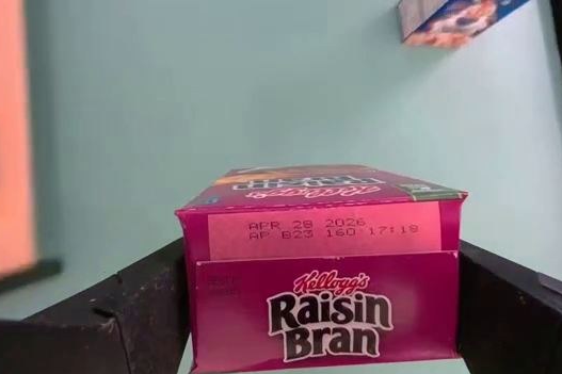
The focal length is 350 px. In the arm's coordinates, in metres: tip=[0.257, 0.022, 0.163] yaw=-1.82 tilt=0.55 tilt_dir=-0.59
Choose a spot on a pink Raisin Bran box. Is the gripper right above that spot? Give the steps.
Pink Raisin Bran box: pixel (322, 241)
Spot straight below the gripper: (326, 251)
Error right in the picture ≈ -0.008 m
Error up in the picture ≈ 0.003 m
Picture right, in the arm's axes = (cos(yaw), sin(yaw)) = (cos(-1.82), sin(-1.82)) = (-0.247, -0.969)
Picture up, in the arm's axes = (-sin(yaw), cos(yaw)) = (0.969, -0.247)
Move = error right × picture right + error up × picture up = -0.008 × (-0.247, -0.969) + 0.003 × (0.969, -0.247) = (0.005, 0.007) m
New position = tip + move = (0.257, 0.022) + (0.005, 0.007) = (0.262, 0.029) m
Length of the move = √(0.005² + 0.007²) = 0.009 m
Lined up (within 0.02 m)? 0.009 < 0.02, so yes
